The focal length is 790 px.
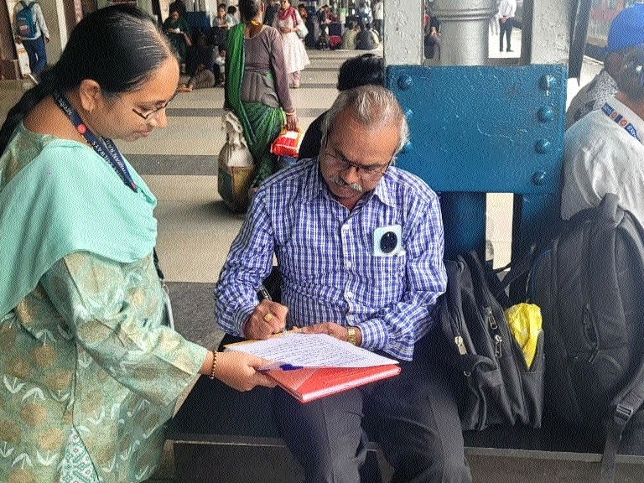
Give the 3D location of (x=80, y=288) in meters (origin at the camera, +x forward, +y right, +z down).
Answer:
(1.37, -0.42, 0.08)

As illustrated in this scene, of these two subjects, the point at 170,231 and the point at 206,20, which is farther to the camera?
the point at 206,20

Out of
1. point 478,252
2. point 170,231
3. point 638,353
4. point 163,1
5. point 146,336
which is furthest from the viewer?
point 163,1

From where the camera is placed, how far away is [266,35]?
5.31m

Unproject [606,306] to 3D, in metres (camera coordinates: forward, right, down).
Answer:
(1.76, 0.64, 0.15)

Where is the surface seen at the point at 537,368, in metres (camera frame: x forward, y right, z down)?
(1.84, 0.50, 0.30)

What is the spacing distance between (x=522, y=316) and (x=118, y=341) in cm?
95

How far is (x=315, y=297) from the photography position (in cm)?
201

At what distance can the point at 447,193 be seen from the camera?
2.31m

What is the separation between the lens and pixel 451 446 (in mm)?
1760

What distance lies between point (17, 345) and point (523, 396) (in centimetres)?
112

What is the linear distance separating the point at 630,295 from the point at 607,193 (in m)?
0.31

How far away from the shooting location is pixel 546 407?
1.94 meters

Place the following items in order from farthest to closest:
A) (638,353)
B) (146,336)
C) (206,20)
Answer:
(206,20), (638,353), (146,336)

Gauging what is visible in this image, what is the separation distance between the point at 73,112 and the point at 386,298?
915 mm

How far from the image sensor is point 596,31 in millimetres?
16623

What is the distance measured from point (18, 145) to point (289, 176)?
775 mm

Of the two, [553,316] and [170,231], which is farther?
[170,231]

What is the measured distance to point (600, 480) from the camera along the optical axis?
1.81m

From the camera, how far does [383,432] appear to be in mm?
1869

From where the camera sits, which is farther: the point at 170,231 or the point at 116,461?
the point at 170,231

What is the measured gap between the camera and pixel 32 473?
5.03 ft

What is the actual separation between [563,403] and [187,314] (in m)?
1.91
